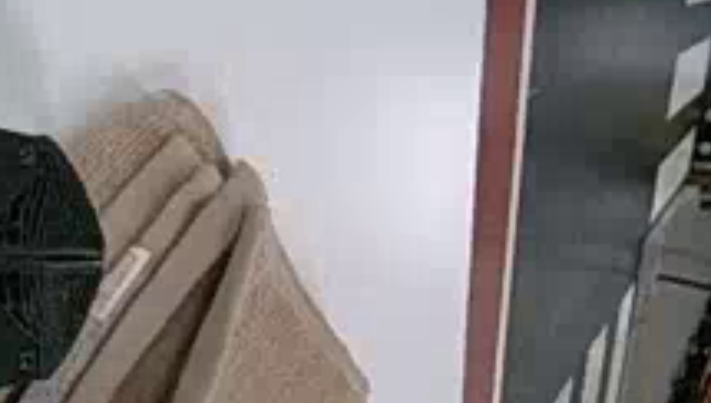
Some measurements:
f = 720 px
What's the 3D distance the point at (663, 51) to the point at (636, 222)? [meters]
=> 1.36
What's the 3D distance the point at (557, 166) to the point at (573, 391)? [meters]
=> 2.04
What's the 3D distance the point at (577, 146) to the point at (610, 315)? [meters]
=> 2.17
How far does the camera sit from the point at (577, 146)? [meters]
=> 4.07
